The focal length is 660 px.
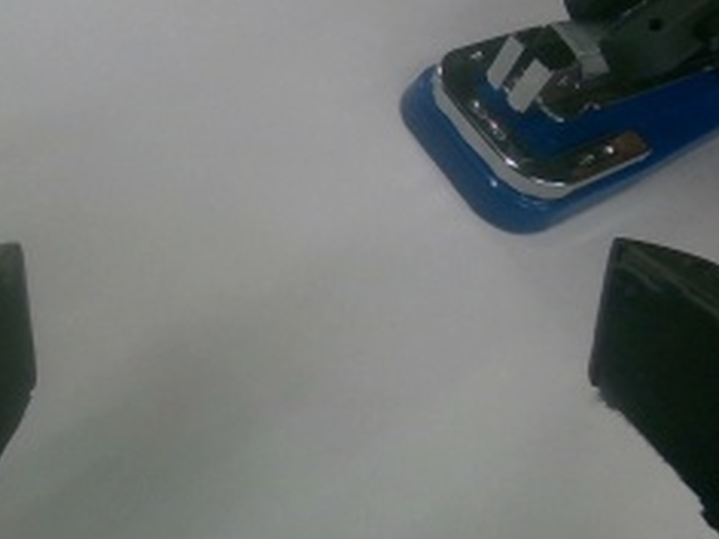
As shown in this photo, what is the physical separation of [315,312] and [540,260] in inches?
2.62

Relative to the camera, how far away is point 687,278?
0.281 feet

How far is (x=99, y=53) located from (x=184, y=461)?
120 mm

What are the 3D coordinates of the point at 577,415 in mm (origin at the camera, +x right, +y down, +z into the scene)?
(50, 34, 168)

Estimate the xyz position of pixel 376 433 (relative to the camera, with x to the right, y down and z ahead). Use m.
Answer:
(0.003, 0.036, 0.150)

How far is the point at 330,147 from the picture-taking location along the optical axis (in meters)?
0.188

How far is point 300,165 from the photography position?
0.182 metres

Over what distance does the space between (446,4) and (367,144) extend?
7.8 centimetres

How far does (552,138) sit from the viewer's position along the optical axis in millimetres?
188

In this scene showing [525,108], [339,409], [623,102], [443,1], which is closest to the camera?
[339,409]

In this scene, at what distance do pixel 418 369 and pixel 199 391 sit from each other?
0.170ft

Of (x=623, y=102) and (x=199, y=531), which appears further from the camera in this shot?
(x=623, y=102)

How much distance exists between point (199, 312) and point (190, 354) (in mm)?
11

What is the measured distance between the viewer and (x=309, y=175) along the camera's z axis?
181 mm

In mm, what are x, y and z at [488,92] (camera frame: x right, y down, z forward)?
(35, -49, 190)

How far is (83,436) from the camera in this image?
0.428 ft

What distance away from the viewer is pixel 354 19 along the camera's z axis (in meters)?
0.219

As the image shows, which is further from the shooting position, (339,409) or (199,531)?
(339,409)

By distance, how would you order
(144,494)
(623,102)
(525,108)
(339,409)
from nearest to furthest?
(144,494)
(339,409)
(525,108)
(623,102)

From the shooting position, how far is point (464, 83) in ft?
0.624

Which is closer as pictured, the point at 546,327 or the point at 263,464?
the point at 263,464

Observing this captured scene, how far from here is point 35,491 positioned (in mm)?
123

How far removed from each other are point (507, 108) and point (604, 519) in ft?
0.342
